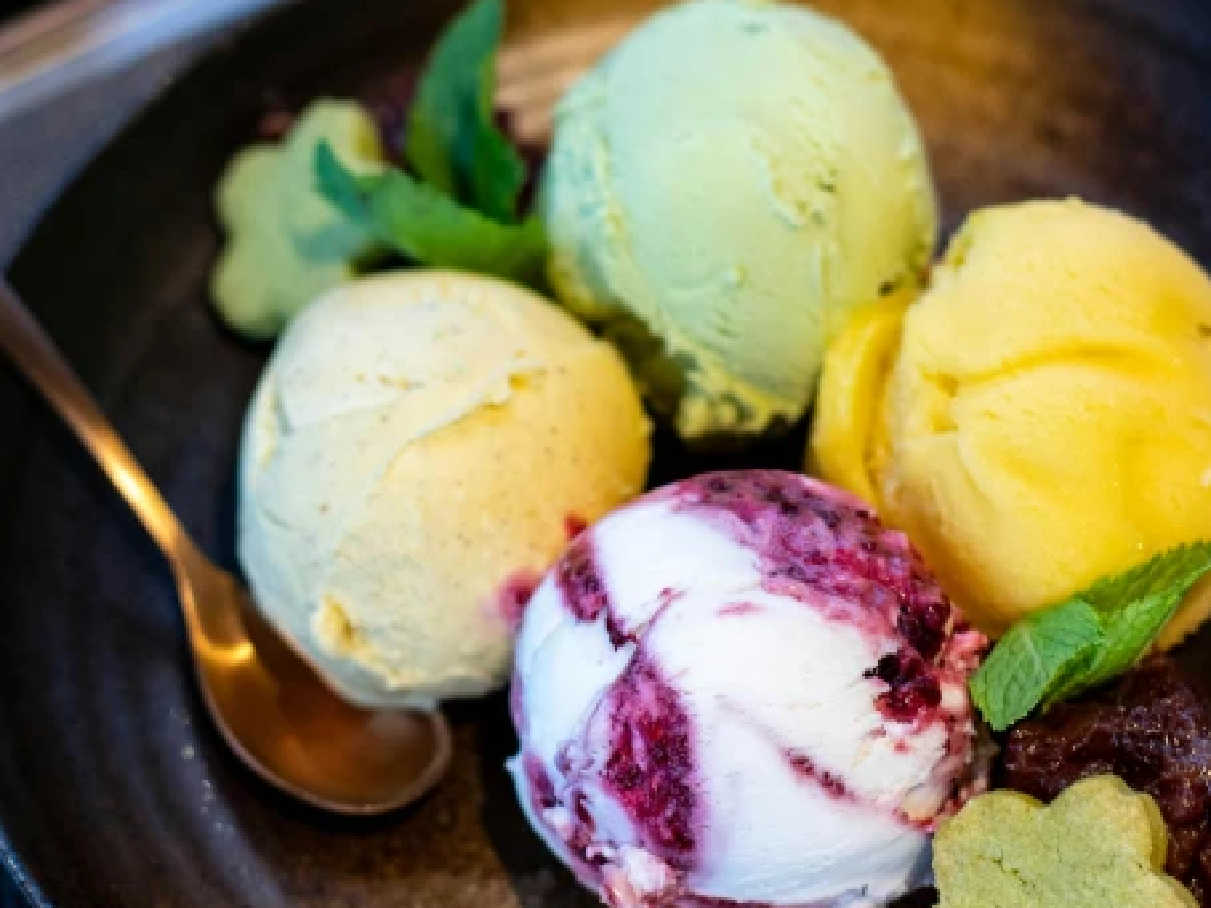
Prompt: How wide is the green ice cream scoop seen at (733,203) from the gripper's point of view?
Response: 5 cm.

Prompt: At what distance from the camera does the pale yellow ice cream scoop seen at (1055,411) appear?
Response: 30 cm.

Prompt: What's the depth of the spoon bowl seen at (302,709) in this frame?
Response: 32 cm.

